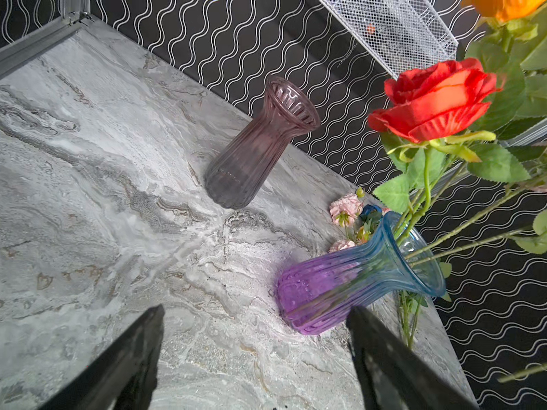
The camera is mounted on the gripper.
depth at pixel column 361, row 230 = 62.1 cm
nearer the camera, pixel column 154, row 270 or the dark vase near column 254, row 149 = pixel column 154, row 270
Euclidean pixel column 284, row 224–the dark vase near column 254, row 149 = 21.1 cm
